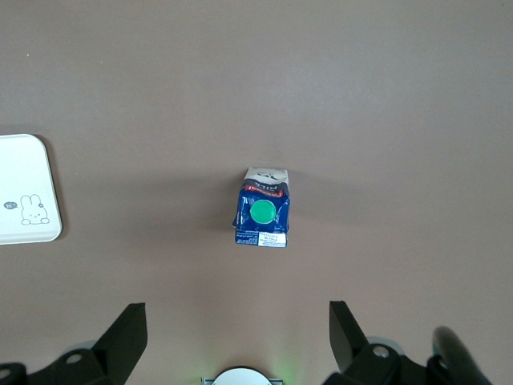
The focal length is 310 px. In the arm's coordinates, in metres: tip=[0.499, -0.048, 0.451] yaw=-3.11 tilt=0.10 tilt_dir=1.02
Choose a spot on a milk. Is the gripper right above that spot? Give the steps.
Milk: pixel (262, 212)
Going straight down, the gripper lands at: (258, 200)
Error right in the picture ≈ 0.006 m
Error up in the picture ≈ -0.014 m
Picture right, in the arm's axes = (cos(yaw), sin(yaw)) = (cos(-3.11), sin(-3.11)) = (-1.000, -0.032)
Picture up, in the arm's axes = (-sin(yaw), cos(yaw)) = (0.032, -1.000)
Move = error right × picture right + error up × picture up = 0.006 × (-1.000, -0.032) + (-0.014) × (0.032, -1.000) = (-0.006, 0.014) m
Target = tip + move = (0.499, -0.048) + (-0.006, 0.014) = (0.493, -0.034) m
Distance to move = √((-0.006)² + 0.014²) = 0.015 m
Lined up (within 0.02 m)? 0.015 < 0.02, so yes
